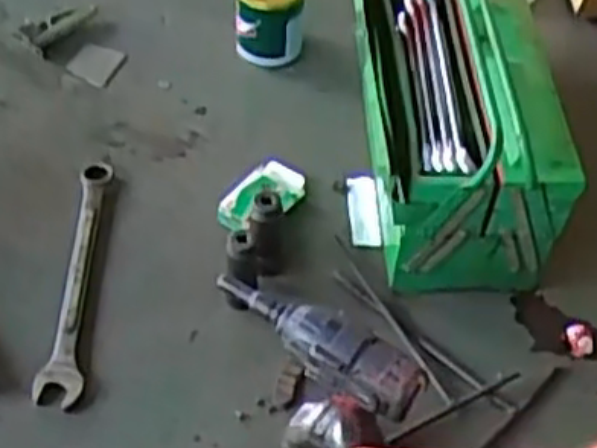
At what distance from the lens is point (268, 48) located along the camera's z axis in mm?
1511

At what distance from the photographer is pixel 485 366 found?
1.261m

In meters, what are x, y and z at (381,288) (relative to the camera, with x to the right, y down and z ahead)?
(0.111, 0.086, 1.349)

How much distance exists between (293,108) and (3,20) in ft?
1.590

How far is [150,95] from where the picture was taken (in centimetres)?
150.3

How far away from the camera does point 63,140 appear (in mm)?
1438

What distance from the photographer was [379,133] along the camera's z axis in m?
1.193

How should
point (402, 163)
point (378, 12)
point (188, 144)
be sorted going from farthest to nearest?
1. point (188, 144)
2. point (378, 12)
3. point (402, 163)

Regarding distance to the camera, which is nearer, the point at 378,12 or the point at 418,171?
the point at 418,171

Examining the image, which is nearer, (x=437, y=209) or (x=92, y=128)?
(x=437, y=209)

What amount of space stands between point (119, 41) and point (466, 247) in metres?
0.653

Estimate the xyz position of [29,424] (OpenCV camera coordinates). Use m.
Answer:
(-0.314, 0.234, 1.178)

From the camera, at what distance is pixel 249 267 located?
1260 mm

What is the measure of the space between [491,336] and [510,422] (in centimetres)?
12.2

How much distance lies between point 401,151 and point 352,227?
21.2cm

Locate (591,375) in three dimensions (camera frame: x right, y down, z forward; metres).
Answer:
(0.367, 0.190, 1.267)

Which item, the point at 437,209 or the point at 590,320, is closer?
the point at 437,209

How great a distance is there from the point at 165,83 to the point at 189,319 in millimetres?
406

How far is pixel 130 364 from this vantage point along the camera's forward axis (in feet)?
4.050

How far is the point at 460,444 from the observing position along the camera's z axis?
121.1cm

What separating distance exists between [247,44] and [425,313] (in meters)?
0.497

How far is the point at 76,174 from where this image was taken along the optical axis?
139.6cm

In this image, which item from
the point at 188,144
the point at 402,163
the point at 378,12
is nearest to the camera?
the point at 402,163
